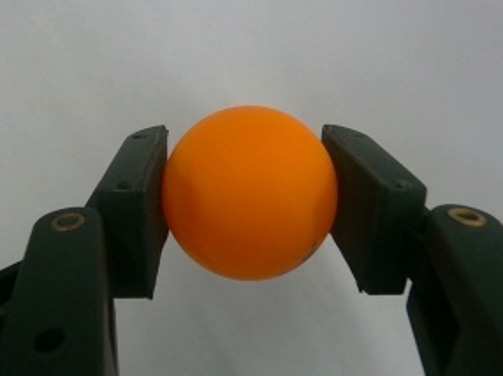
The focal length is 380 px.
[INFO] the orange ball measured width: 1.7 in
